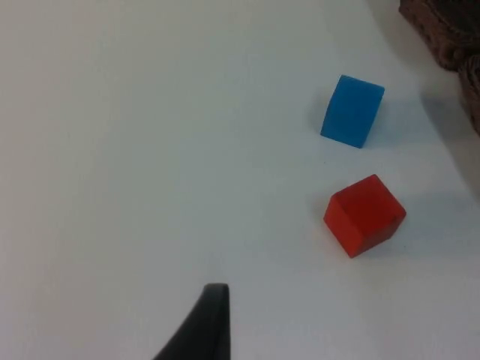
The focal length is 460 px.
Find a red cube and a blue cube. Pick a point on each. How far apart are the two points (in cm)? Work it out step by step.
Red cube: at (364, 214), depth ≈ 40.9 cm
Blue cube: at (352, 111), depth ≈ 47.6 cm
Difference across the image ≈ 10.3 cm
Depth difference = 47.6 − 40.9 = 6.7 cm
Total distance = √(difference across the image² + depth difference²) = √(10.3² + 6.7²) = 12.3 cm
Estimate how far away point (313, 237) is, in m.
0.453
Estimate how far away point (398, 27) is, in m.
0.619
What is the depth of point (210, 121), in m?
0.529
